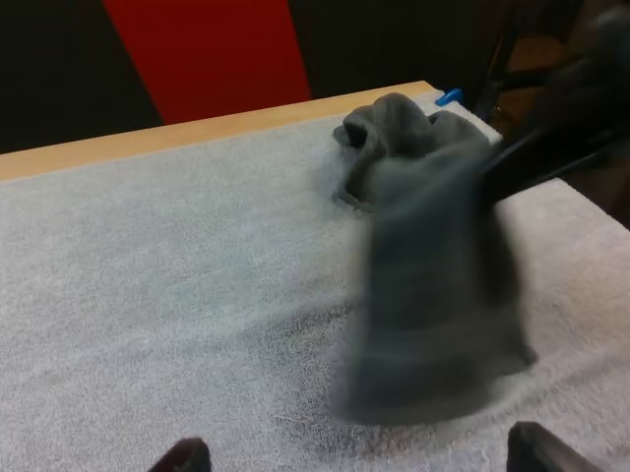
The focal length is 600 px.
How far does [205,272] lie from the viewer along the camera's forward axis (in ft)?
1.412

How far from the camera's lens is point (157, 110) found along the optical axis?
96.0 cm

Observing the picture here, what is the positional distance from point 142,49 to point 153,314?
2.005 ft

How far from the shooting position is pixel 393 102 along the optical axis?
57.2cm

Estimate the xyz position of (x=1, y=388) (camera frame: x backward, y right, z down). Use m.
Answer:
(-0.341, -0.185, 0.081)

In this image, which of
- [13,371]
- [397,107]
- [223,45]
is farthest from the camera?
[223,45]

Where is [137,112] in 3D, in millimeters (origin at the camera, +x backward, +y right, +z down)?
(-941, -298, -209)

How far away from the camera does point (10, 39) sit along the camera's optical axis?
0.766 meters

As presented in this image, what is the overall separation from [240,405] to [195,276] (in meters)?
0.106

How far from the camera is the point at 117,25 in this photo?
2.765 ft

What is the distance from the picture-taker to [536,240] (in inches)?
21.18

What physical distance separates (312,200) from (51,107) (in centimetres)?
53.7

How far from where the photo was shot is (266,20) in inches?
37.50

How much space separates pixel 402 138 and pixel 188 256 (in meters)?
0.254

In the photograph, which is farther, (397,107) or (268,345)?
(397,107)

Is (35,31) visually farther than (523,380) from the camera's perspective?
Yes

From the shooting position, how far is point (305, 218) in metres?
0.496

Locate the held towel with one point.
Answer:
[432,295]
